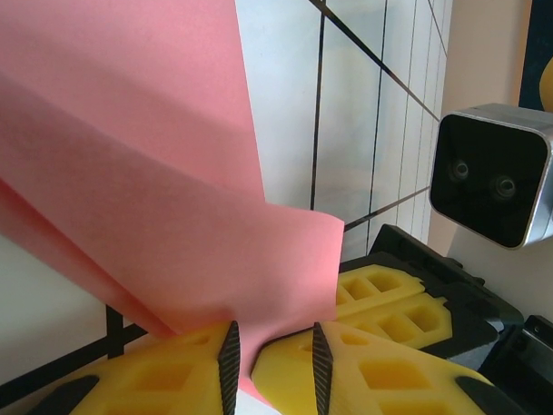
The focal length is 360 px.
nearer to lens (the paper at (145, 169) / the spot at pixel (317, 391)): paper at (145, 169)
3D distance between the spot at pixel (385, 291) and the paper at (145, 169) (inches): 3.9
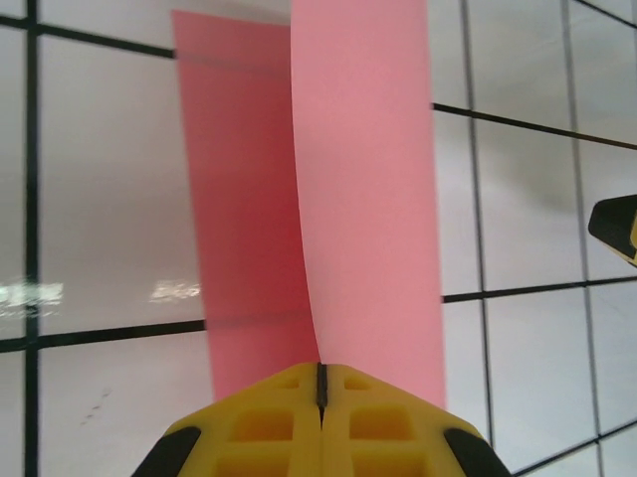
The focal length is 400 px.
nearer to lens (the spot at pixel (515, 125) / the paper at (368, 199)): paper at (368, 199)
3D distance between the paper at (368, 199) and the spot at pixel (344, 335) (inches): 2.4
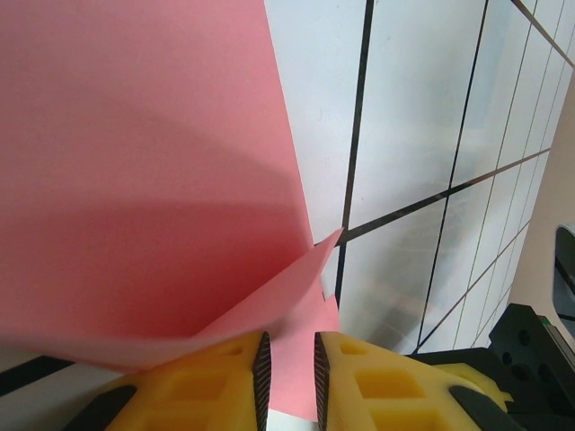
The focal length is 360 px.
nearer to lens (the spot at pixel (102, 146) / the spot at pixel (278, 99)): spot at pixel (102, 146)
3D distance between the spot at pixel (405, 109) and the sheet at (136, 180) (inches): 4.0
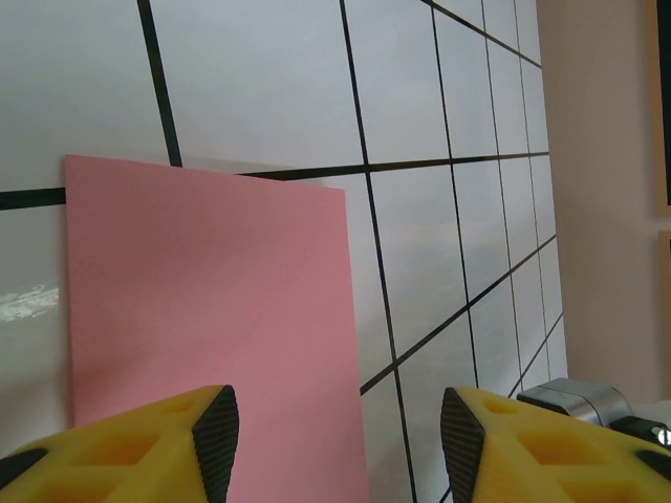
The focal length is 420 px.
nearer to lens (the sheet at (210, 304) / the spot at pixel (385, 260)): sheet at (210, 304)
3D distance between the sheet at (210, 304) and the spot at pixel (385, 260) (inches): 4.1
